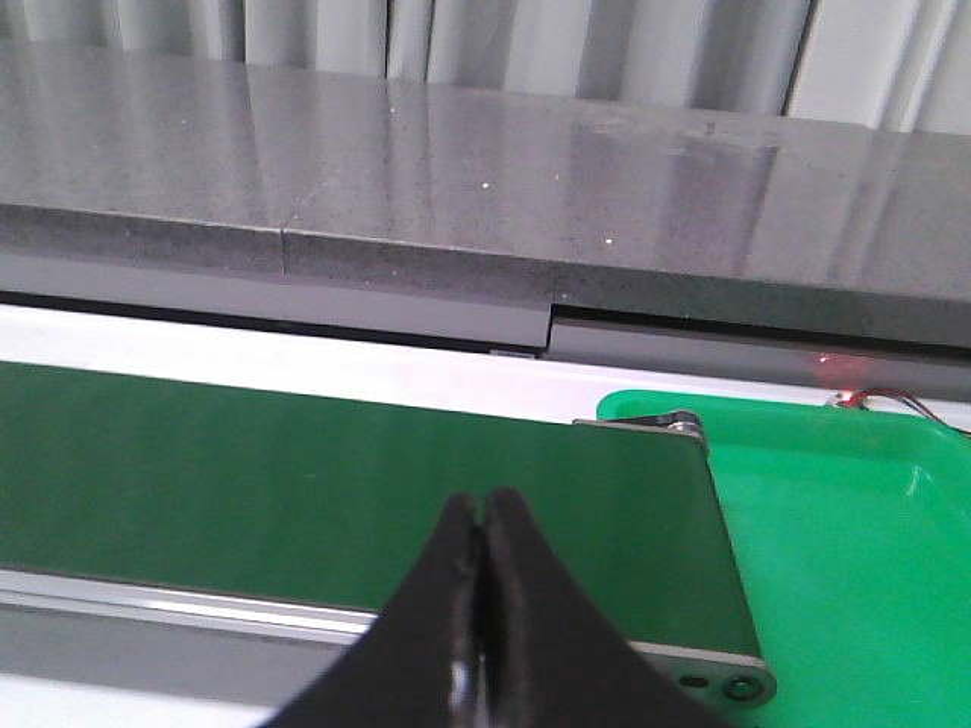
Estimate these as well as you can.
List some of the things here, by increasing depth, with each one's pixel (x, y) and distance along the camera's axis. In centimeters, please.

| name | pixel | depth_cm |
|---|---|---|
| dark green board | [293, 498] | 37.1 |
| green plastic tray | [850, 531] | 48.2 |

